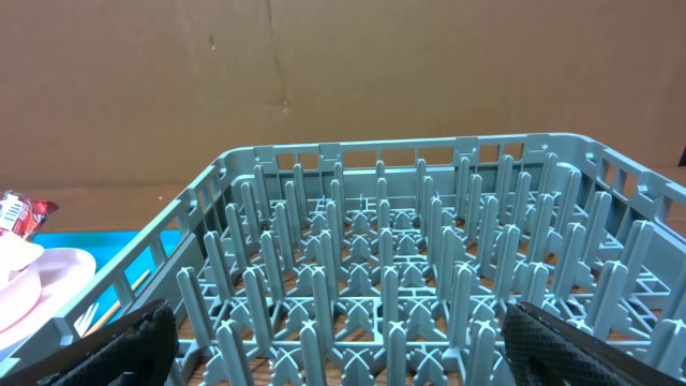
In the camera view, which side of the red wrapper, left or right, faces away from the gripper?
left
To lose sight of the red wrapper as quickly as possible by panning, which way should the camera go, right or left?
right
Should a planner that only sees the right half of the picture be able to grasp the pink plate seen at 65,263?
no
